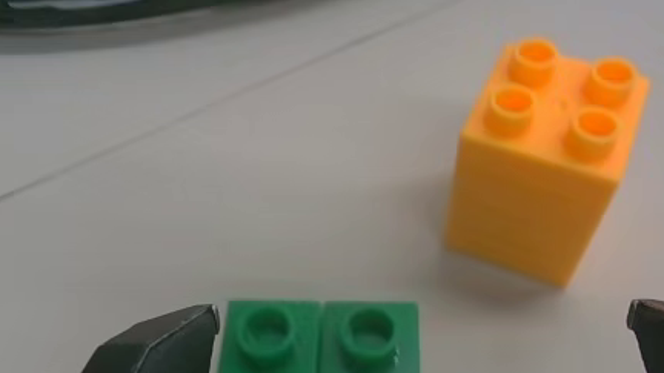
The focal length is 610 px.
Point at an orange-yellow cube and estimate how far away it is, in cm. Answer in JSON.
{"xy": [547, 137], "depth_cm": 11.4}
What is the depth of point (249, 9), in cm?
20.1
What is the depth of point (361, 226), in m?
0.142
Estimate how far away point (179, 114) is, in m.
0.171
